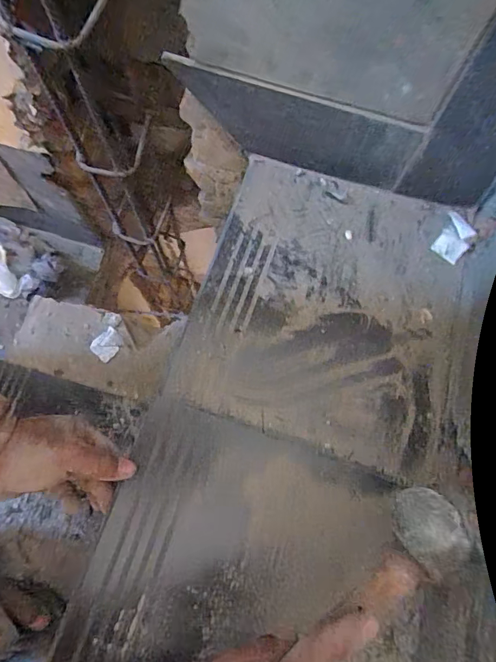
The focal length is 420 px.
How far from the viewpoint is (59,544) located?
1.810 feet

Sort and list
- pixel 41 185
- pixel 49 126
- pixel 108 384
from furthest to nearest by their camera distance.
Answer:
pixel 41 185
pixel 108 384
pixel 49 126

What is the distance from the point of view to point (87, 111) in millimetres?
488

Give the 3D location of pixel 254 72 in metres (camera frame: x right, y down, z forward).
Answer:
(0.006, -0.236, 0.384)

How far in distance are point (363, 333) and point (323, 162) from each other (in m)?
0.193

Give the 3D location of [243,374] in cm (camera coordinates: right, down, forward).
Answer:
(-0.5, 4.4, 42.1)

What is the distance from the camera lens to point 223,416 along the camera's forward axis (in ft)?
1.334

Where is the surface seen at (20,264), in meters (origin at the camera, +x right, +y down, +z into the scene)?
(-0.424, -0.125, 0.786)

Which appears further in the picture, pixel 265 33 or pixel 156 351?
pixel 156 351

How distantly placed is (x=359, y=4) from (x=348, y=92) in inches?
2.59

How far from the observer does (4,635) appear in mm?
482

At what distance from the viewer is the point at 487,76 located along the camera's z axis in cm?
32.9

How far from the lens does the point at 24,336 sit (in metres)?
0.632

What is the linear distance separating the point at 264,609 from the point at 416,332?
0.292 metres

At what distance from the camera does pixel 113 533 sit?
14.63 inches

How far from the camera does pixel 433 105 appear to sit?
14.33 inches

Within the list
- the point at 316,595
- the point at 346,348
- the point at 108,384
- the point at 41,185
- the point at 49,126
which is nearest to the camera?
the point at 316,595

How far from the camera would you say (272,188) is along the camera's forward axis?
1.560 ft

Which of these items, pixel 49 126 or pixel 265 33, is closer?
pixel 265 33

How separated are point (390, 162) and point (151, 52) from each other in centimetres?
25.6

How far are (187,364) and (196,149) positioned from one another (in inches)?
11.98

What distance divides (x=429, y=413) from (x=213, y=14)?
1.317 ft

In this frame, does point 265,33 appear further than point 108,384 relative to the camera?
No
